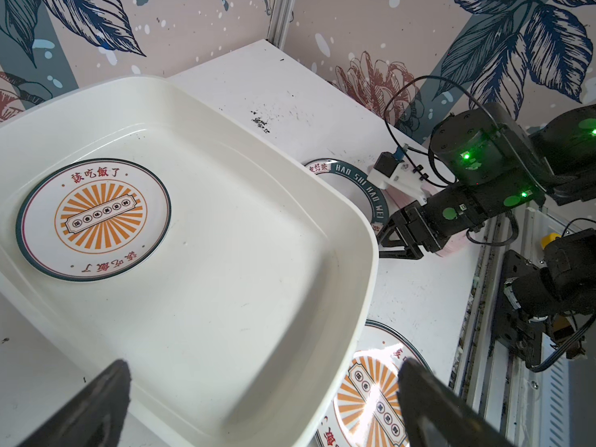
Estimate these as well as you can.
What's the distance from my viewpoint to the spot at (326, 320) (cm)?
Roughly 37.3 cm
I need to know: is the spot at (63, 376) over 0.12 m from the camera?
Yes
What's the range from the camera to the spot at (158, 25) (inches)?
Roughly 19.2 in
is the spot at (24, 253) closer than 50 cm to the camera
Yes
